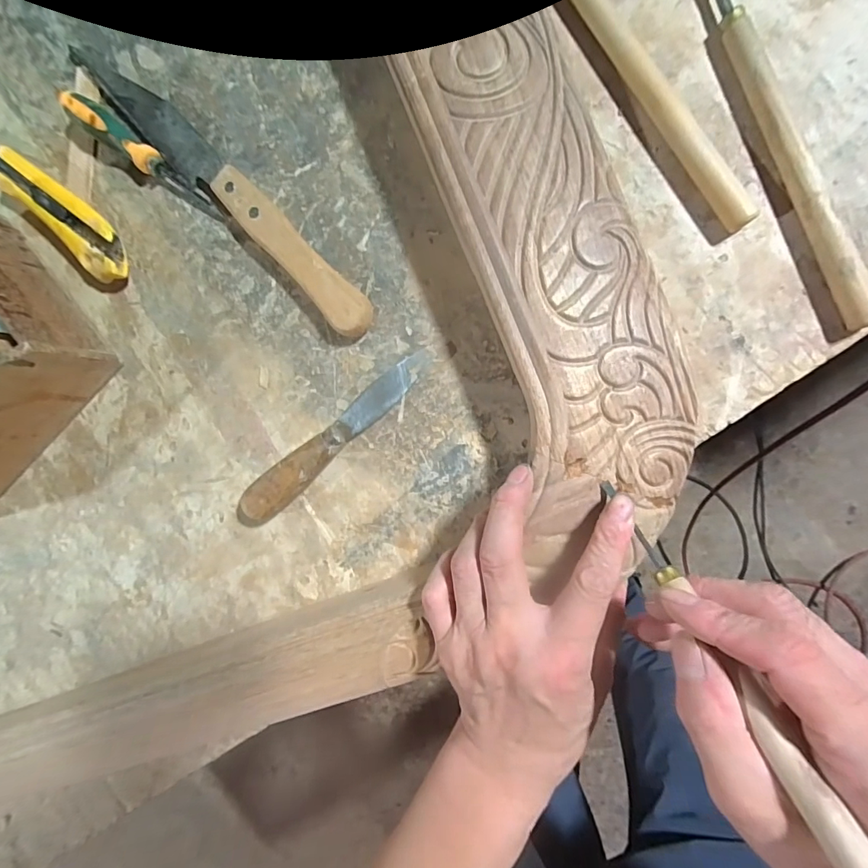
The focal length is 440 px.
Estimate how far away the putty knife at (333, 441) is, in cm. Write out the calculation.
Edges: (241, 521), (425, 353)
Actual size parallel to the image plane ≈ 16.8 cm
Size in pixels = √((425 − 241)² + (521 − 353)²) = 249 px
Depth = focal length × actual size / size in pixels = 440 × 16.8 / 249 = 29.7 cm
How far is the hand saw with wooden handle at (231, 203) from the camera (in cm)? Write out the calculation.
Edges: (90, 54), (367, 330)
Actual size parallel to the image plane ≈ 27.0 cm
Size in pixels = √((367 − 90)² + (330 − 54)²) = 391 px
Depth = focal length × actual size / size in pixels = 440 × 27.0 / 391 = 30.4 cm
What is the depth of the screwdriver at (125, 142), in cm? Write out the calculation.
Edges: (66, 90), (200, 208)
Actual size parallel to the image plane ≈ 12.5 cm
Size in pixels = √((200 − 66)² + (208 − 90)²) = 179 px
Depth = focal length × actual size / size in pixels = 440 × 12.5 / 179 = 30.7 cm
